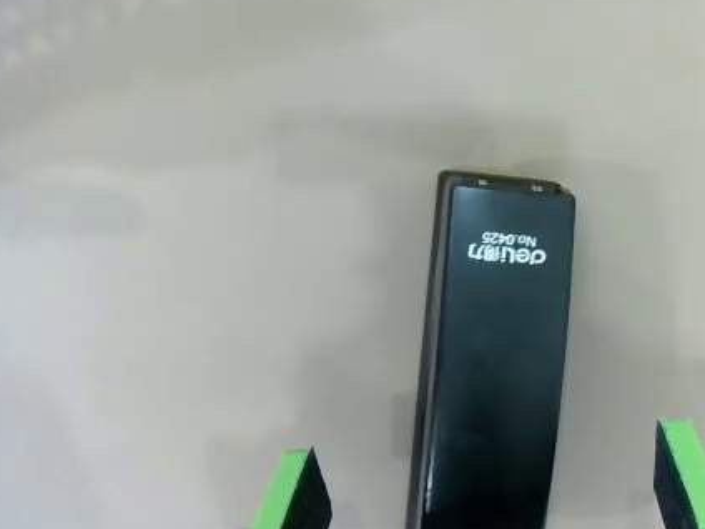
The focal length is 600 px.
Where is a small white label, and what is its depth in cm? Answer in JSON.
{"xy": [497, 248], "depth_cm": 12.6}
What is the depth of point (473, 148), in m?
0.158
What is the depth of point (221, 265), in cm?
16.4
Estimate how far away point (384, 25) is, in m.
0.150
